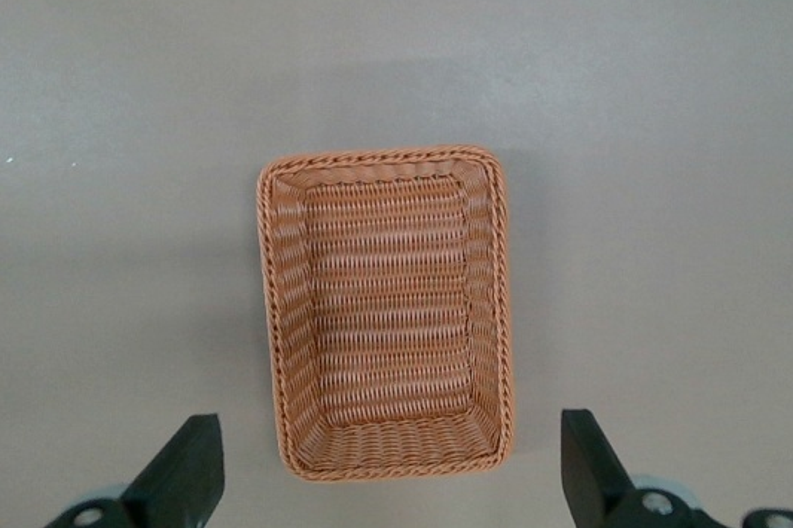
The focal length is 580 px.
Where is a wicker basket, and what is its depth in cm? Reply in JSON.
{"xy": [386, 240], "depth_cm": 62.6}
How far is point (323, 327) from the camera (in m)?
0.637
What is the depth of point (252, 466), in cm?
65.6
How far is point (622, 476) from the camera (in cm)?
11.4
